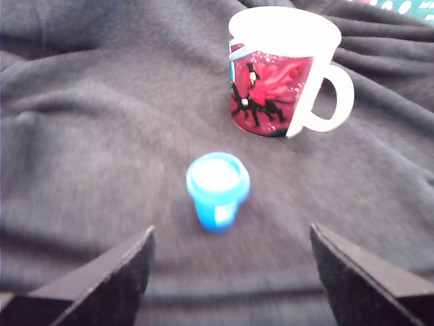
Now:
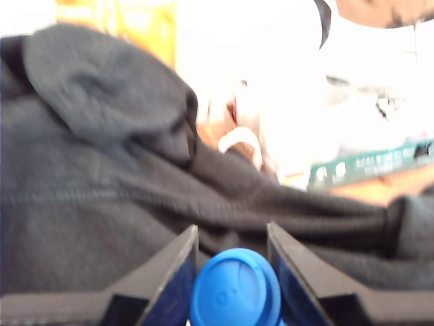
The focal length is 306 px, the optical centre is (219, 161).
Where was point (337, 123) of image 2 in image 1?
out of view
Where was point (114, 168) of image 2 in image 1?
out of view
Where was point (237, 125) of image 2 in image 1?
out of view
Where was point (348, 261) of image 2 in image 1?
[394, 45]
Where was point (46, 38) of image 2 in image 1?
out of view
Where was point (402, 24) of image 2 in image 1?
out of view
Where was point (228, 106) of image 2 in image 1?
out of view
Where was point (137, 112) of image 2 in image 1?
out of view
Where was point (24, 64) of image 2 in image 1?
out of view
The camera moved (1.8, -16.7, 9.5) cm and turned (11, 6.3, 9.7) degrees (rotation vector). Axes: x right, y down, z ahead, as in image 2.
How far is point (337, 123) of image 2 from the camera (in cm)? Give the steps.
Match in image 1: out of view, so can't triangulate
Estimated depth ≈ 37.3 cm
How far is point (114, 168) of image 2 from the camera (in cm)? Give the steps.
Match in image 1: out of view, so can't triangulate
Estimated depth ≈ 31.6 cm
